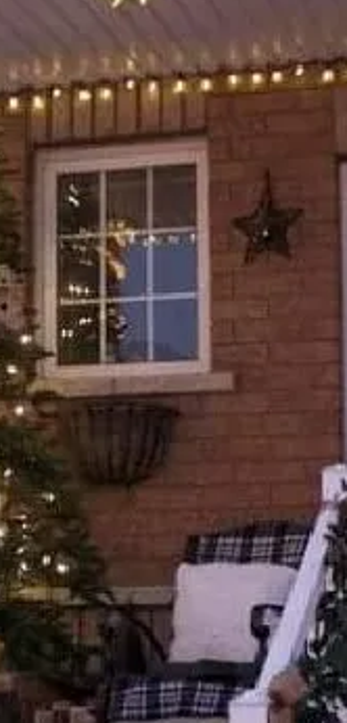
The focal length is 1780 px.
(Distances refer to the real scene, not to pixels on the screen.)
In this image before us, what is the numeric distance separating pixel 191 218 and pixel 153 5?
1.05 metres

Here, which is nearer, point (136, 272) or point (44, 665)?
point (44, 665)

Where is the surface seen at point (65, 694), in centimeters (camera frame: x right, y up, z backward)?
(-37, -113, -596)

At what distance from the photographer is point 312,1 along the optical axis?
6318 millimetres

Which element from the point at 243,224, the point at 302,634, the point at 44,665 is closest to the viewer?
the point at 302,634

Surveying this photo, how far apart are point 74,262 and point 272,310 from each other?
36.4 inches

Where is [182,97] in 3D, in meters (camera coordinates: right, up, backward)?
(0.04, 1.04, -7.11)

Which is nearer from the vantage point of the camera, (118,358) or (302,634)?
(302,634)

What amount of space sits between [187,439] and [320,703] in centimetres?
338

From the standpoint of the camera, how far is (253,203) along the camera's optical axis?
6949mm

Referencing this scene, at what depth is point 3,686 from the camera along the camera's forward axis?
577 cm

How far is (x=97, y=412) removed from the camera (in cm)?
677

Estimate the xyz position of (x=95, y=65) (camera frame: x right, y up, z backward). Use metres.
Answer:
(-0.30, 1.15, -7.04)

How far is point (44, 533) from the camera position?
20.4 ft

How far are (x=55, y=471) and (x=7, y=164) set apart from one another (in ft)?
4.73

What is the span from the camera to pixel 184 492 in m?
6.86

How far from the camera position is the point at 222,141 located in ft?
23.1

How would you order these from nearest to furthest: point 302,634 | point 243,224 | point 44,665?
point 302,634 < point 44,665 < point 243,224

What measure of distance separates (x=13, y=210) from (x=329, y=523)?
324 centimetres

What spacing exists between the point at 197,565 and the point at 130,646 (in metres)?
0.42

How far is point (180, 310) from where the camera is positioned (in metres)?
7.14

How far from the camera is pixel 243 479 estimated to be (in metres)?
6.83

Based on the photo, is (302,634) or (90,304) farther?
(90,304)
